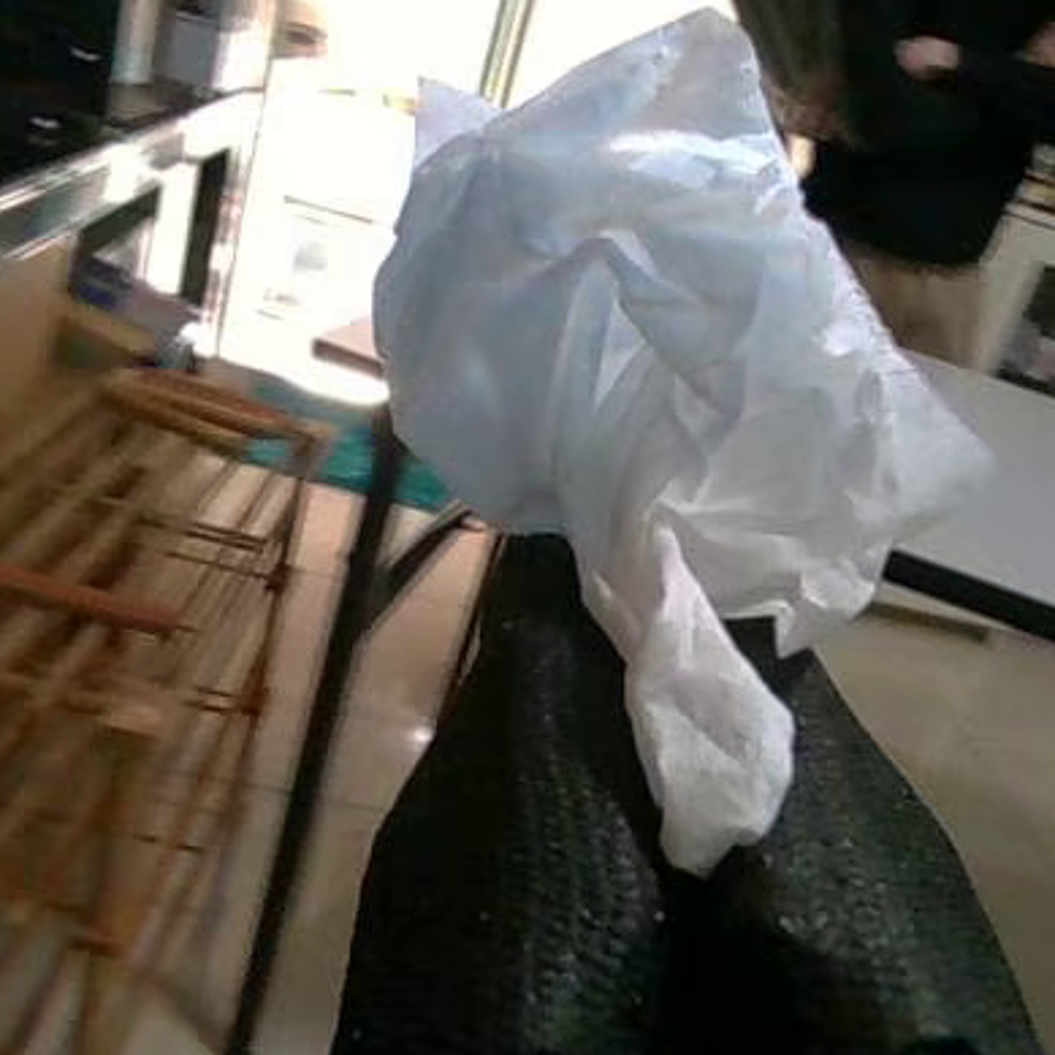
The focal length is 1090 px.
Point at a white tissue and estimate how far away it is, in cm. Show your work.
Position in the image: (644, 364)
Edge pixels: (496, 523), (869, 307)
Size in pixels = √((869 − 496)² + (523 − 307)²) = 431 px
Actual size ≈ 3.3 cm
Depth = focal length × actual size ÷ size in pixels = 1090 × 3.3 ÷ 431 = 8.3 cm
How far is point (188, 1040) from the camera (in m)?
0.945
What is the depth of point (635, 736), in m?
0.063
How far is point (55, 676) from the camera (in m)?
0.715
